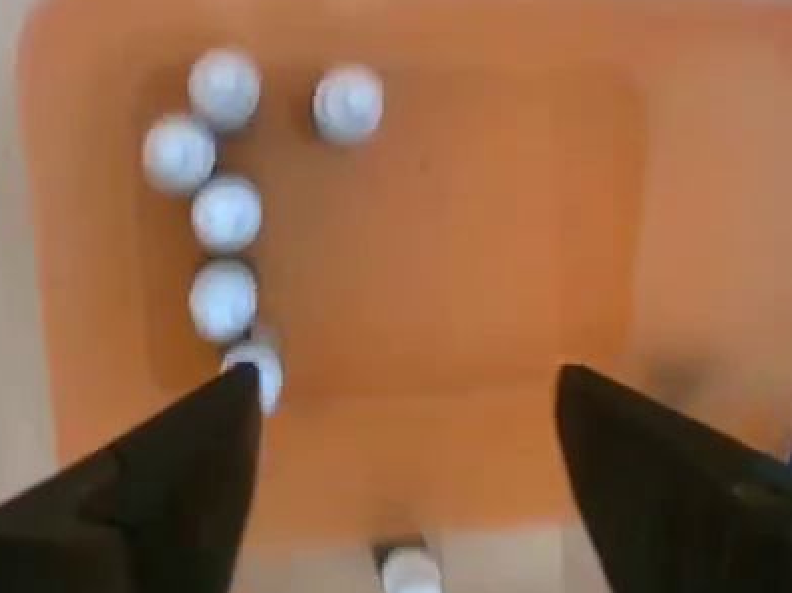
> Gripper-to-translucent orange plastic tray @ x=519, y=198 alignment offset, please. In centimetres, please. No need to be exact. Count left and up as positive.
[-4, 1]
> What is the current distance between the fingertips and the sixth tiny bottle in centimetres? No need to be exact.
11
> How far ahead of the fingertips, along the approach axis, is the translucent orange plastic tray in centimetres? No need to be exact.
12
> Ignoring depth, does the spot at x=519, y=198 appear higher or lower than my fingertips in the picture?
higher
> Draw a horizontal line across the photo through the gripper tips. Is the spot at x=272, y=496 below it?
yes
